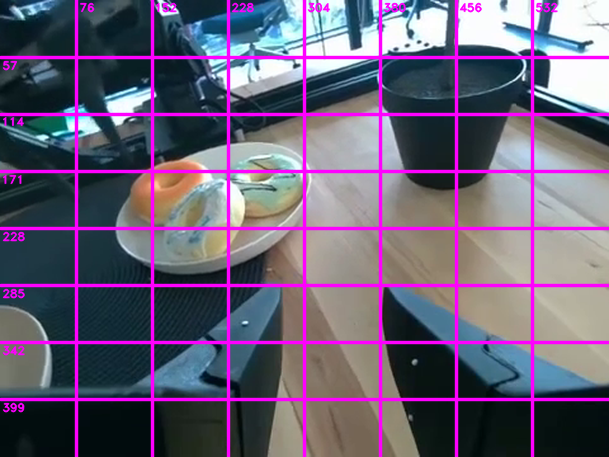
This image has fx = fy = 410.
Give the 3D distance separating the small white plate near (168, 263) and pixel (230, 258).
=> 2.0 in.
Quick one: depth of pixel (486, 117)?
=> 13.0 in.
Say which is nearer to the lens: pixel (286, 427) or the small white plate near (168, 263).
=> Pixel (286, 427).
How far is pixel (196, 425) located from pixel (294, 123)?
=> 21.0 in.
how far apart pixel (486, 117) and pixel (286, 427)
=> 10.7 in.
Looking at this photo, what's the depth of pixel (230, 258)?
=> 13.2 in.
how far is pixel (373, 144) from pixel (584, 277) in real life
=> 10.1 in.
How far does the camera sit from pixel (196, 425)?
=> 1.6 in.
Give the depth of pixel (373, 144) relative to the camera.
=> 18.7 in.
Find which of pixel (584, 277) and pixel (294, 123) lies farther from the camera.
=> Pixel (294, 123).
